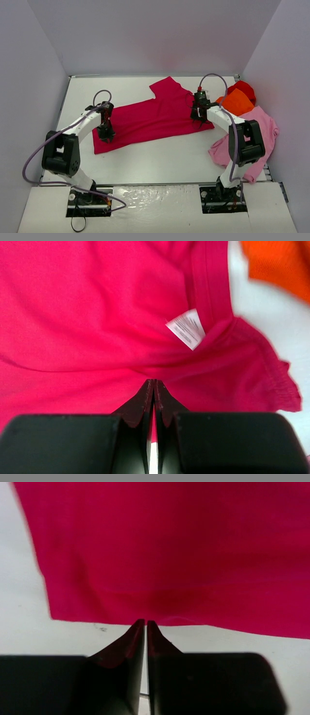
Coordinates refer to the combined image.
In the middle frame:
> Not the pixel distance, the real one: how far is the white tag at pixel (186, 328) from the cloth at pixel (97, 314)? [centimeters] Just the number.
7.9
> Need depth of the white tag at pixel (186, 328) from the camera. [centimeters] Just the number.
15.8
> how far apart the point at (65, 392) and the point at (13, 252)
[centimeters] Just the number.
13.2
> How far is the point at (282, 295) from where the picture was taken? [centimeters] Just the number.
15.1
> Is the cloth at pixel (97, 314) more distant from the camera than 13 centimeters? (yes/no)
yes
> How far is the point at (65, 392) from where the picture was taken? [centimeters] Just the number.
18.8
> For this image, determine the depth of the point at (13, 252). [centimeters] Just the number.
16.3
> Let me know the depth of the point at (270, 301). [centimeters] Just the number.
15.3
